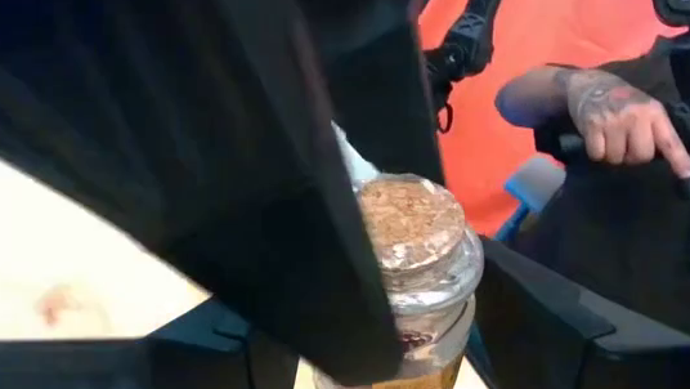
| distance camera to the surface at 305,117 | 0.044 meters |
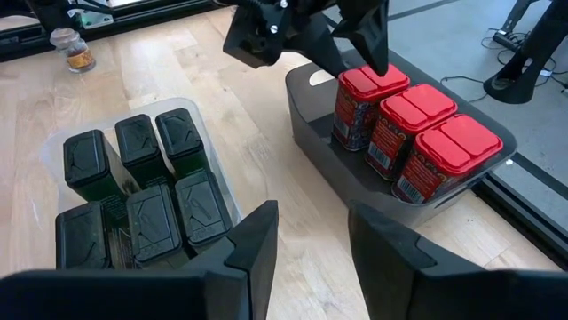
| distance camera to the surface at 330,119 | 0.384 meters |
